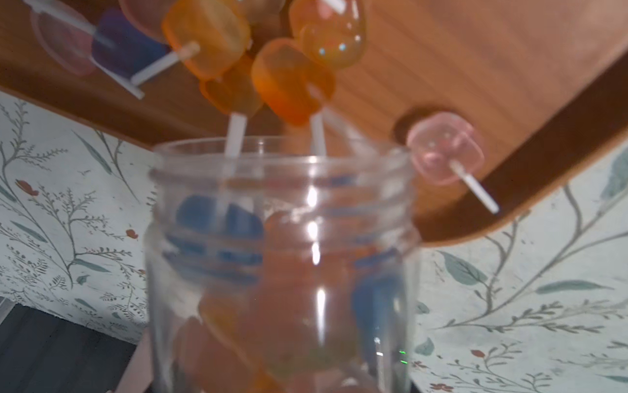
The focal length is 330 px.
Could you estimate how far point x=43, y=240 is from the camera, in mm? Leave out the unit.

257

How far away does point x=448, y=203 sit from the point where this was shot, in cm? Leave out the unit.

13.6

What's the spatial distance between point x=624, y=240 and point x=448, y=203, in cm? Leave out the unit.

6.5

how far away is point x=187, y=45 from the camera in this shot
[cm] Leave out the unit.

8.6

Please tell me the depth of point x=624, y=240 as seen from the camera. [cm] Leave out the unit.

13.9

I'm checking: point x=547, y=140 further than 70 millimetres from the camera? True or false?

True.

